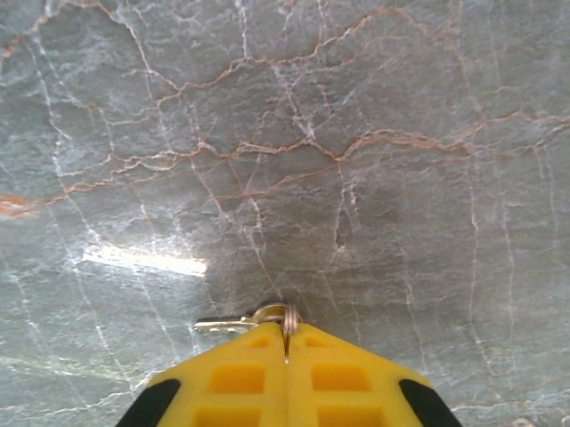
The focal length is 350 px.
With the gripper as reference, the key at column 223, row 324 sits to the left.
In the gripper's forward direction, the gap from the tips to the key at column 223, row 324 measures 0.5 cm.
